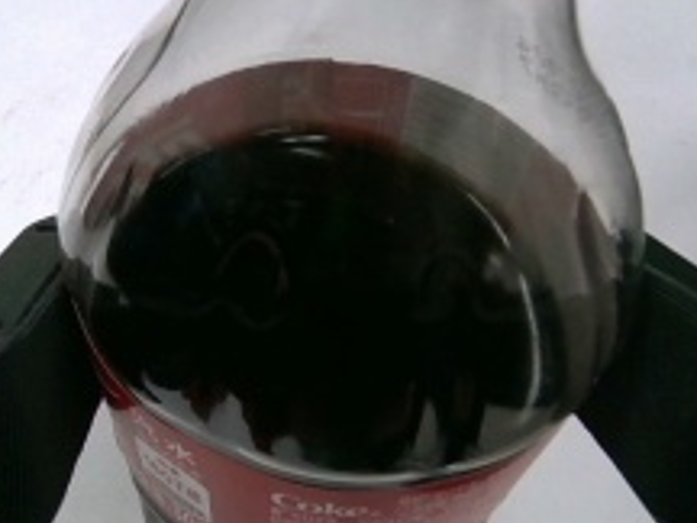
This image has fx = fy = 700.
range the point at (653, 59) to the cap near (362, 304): cap not found
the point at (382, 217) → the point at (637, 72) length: 30.5 centimeters
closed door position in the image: not found
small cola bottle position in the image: (343, 282)
